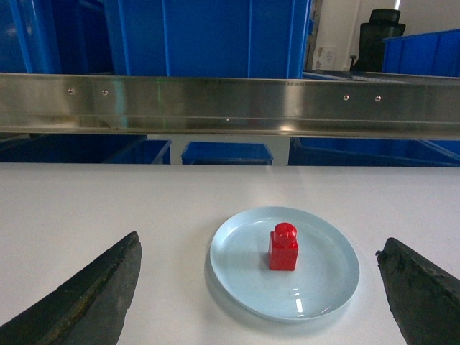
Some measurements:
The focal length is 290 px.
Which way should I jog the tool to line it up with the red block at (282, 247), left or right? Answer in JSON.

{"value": "right"}

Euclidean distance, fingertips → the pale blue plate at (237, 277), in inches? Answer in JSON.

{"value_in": 10.2}

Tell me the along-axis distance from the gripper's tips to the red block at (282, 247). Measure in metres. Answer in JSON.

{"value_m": 0.173}

